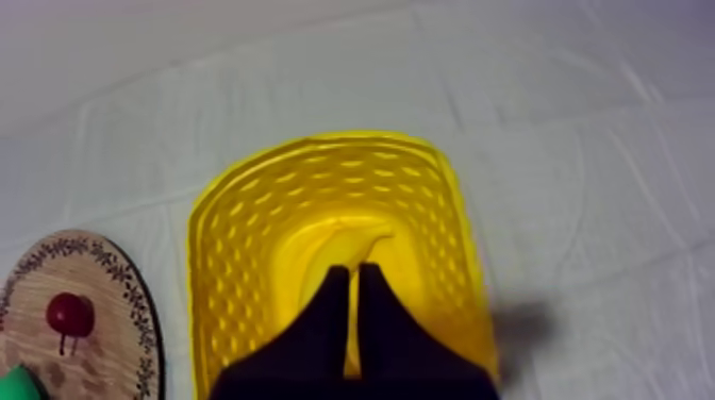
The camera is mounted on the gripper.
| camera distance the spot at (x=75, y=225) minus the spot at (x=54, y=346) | 6.2 centimetres |
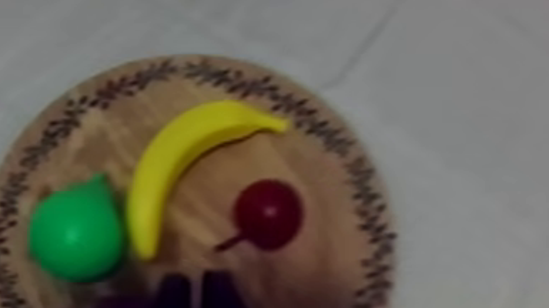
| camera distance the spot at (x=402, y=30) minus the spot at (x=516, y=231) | 7.8 centimetres |
